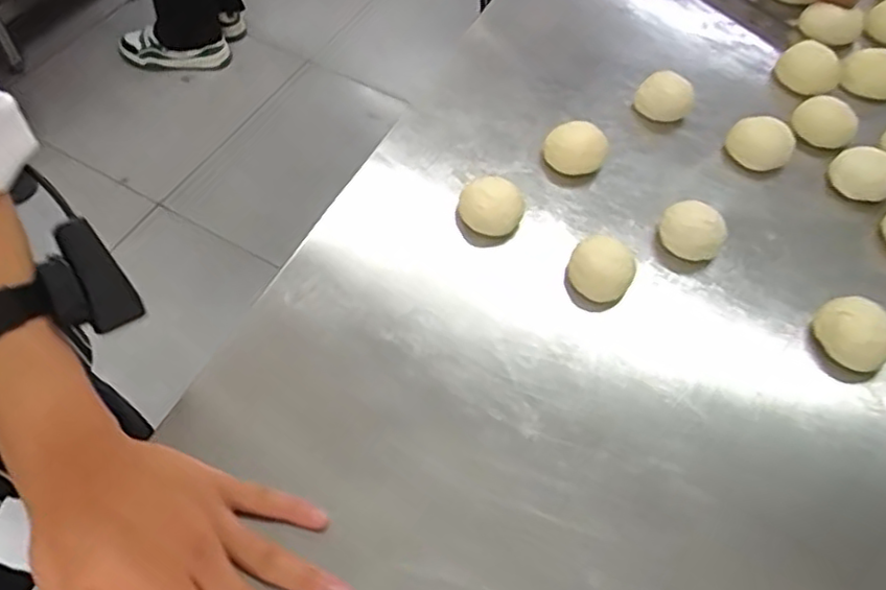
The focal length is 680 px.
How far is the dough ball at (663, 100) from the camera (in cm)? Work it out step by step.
Edge pixels: (633, 97), (694, 97)
Real size: about 5.7 cm
Size in pixels = 694 - 633 = 61 px
Depth = focal length * real size / size in pixels = 680 * 5.7 / 61 = 63.5 cm
